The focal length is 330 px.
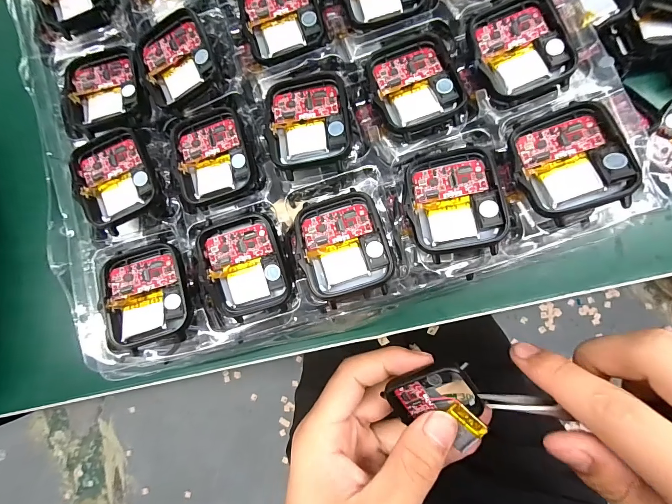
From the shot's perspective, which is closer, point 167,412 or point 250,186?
point 250,186

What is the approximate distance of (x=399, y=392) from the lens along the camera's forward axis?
17.8 centimetres

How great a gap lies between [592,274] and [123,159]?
0.256 meters

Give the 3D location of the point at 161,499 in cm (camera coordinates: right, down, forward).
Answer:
(-47.4, 67.3, 90.9)

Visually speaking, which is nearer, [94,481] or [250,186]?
[250,186]

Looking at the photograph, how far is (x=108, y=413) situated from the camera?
915 mm

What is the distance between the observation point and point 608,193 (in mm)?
130

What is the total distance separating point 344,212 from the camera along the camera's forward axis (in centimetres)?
14.9

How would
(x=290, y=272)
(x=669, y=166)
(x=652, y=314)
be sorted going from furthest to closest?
(x=652, y=314) → (x=669, y=166) → (x=290, y=272)

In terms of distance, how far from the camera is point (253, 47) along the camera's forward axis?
0.163 meters

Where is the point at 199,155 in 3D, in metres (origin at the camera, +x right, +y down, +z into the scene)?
(-0.067, -0.047, 0.164)

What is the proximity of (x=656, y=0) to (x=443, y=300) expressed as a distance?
0.189 meters

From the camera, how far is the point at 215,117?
0.538 feet

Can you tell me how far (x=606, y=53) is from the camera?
18.1cm

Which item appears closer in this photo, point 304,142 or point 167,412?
point 304,142

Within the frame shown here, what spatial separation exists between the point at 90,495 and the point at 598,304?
1428 millimetres

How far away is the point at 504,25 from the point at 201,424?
1095 millimetres

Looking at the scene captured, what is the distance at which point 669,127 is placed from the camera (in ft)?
0.588

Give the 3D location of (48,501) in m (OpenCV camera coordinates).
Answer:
(-0.796, 0.690, 0.924)

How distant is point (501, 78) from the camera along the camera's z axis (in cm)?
15.0

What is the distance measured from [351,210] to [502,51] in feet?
0.323

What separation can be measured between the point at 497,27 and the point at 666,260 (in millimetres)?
154

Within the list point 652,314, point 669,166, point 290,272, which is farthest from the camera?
point 652,314
